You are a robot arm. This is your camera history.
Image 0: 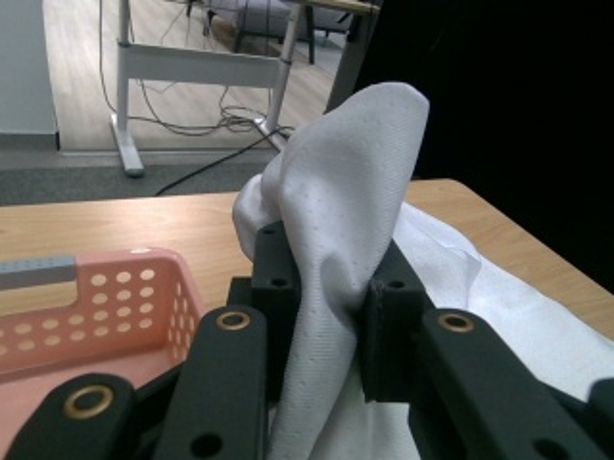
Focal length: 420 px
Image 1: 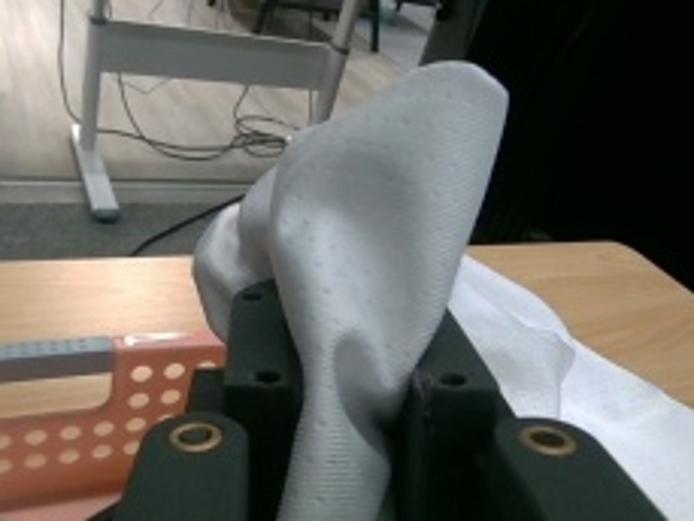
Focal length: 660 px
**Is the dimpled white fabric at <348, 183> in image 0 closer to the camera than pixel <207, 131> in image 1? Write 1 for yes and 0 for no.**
1

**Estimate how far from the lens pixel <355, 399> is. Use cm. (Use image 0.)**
8.7

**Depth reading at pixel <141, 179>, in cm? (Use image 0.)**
157.9

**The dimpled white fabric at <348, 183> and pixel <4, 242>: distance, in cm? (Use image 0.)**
37.0

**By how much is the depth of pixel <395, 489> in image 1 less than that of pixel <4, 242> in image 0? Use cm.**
25.6

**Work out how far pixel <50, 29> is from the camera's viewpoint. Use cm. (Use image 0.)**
265.5

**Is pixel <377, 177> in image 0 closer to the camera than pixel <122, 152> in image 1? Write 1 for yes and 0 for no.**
1

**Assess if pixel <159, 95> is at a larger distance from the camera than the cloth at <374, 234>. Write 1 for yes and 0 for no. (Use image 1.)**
1

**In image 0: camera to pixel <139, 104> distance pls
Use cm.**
209.7

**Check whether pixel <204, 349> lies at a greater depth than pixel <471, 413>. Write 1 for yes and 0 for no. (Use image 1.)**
1

